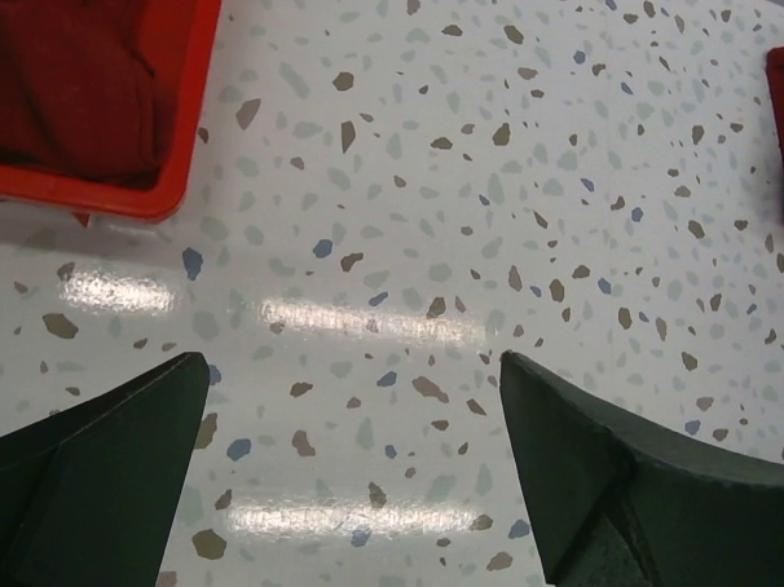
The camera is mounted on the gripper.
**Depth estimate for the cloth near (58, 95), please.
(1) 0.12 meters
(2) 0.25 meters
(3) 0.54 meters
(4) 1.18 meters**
(2)

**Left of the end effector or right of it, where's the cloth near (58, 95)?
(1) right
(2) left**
(2)

